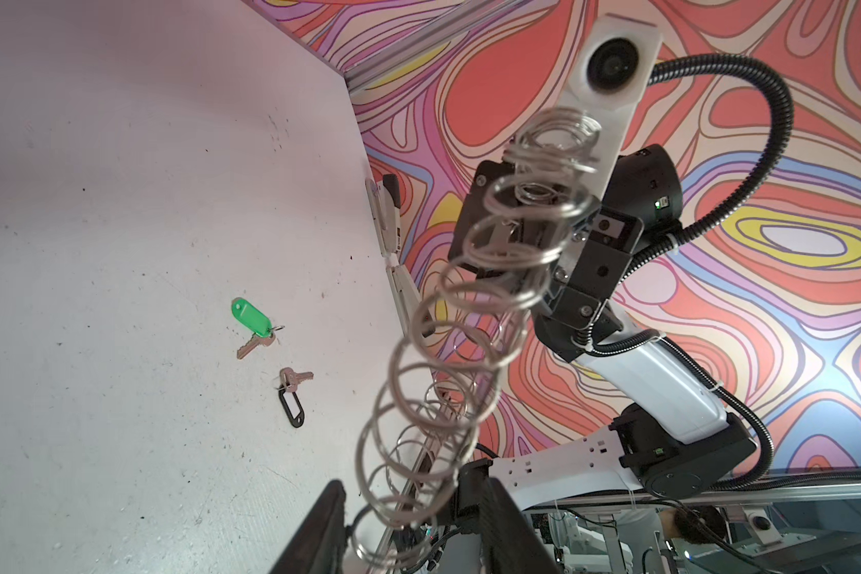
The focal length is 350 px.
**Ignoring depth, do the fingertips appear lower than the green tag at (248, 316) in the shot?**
yes

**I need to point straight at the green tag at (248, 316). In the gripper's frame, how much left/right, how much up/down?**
167 millimetres left, then 81 millimetres down

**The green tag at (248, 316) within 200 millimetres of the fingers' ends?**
no

